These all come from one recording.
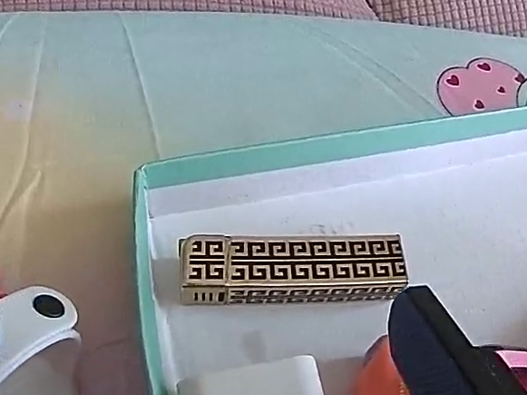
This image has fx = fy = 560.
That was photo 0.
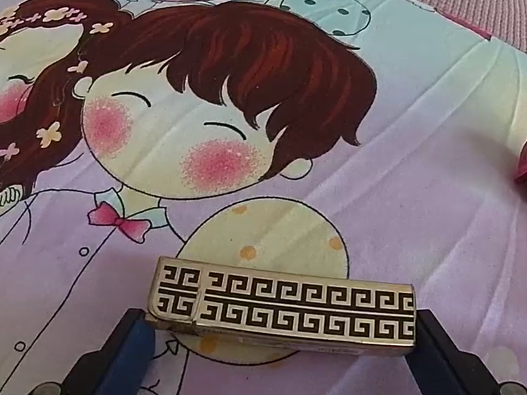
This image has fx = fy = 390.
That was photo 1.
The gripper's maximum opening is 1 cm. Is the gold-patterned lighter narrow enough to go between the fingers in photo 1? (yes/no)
No.
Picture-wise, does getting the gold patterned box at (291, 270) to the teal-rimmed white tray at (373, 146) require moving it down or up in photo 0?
up
